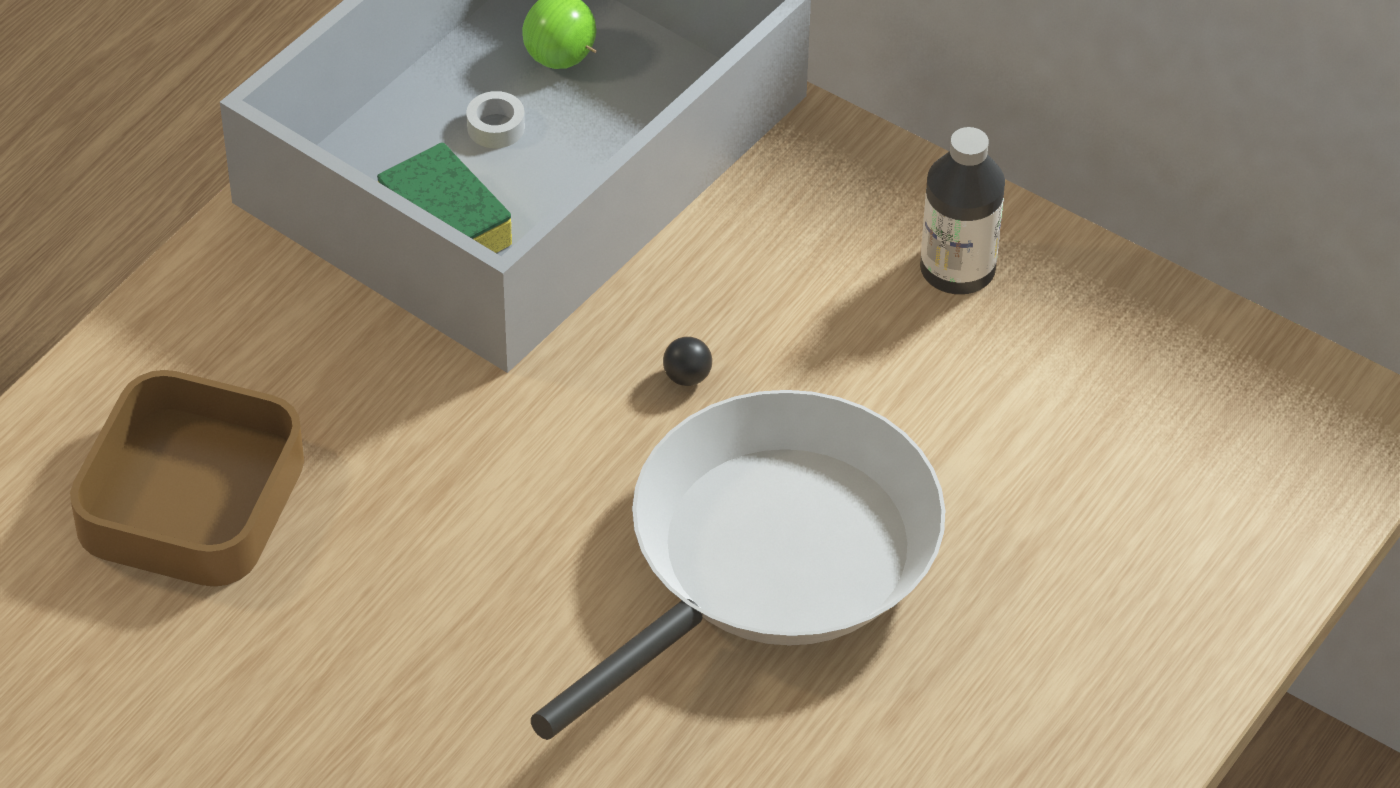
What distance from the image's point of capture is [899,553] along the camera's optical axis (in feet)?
9.56

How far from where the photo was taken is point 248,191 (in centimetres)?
312.1

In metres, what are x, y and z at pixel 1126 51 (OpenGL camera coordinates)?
(0.383, 0.308, -3.388)

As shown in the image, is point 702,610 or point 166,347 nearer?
point 702,610

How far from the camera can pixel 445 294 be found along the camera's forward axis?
9.904 ft

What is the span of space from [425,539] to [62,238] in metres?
1.46

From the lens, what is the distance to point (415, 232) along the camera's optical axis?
9.805 feet

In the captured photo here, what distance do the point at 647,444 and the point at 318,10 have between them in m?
1.65

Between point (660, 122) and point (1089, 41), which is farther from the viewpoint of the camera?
point (1089, 41)

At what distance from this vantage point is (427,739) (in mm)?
2802

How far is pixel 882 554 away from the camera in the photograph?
2.91m

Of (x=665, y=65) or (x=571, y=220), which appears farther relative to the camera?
(x=665, y=65)

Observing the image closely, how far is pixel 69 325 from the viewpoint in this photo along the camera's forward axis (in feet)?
13.70

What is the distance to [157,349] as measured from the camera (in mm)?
3046

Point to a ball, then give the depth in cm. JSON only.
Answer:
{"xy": [687, 361], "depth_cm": 299.7}

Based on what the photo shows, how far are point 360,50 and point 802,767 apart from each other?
773 millimetres

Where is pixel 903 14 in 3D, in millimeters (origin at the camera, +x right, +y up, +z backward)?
(191, 356, -3537)

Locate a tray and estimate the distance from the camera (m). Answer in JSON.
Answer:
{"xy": [188, 478], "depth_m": 2.956}

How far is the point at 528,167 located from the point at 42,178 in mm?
1296
